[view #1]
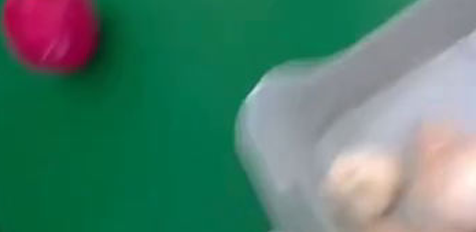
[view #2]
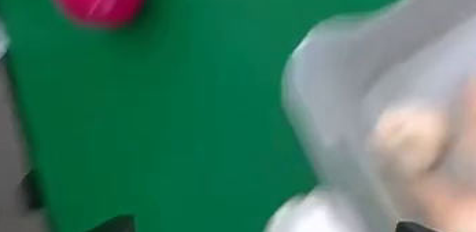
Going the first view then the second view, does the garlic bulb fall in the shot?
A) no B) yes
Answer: A) no
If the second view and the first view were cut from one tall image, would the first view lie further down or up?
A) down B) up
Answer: B) up
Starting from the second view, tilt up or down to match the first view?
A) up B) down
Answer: A) up
